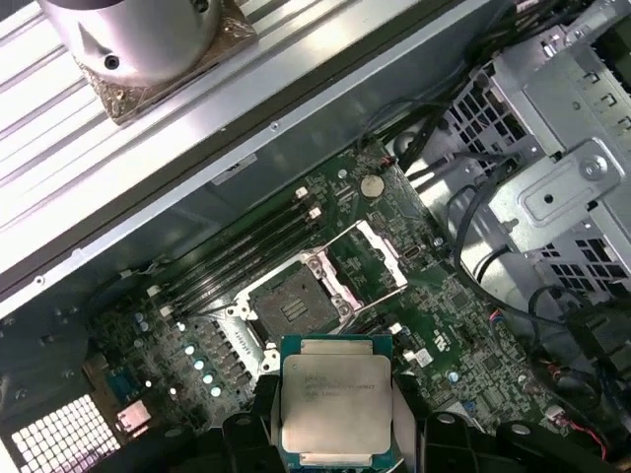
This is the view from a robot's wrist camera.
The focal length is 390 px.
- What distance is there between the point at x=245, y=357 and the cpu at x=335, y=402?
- 0.194 m
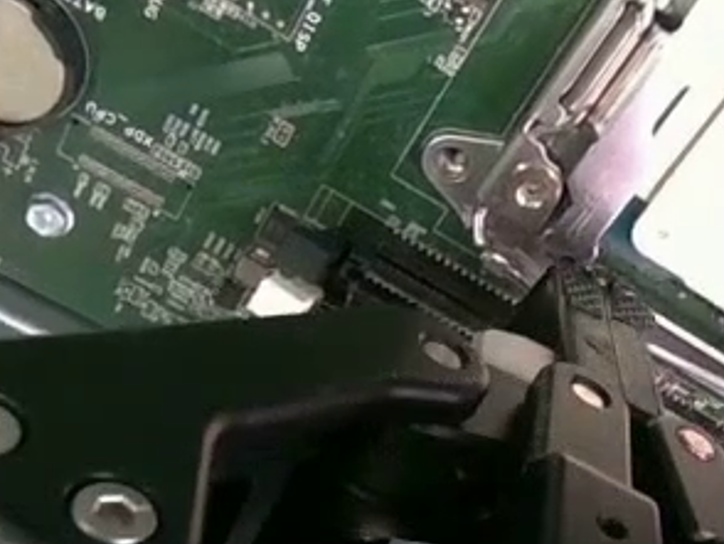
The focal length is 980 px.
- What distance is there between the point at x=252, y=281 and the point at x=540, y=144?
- 0.056 m
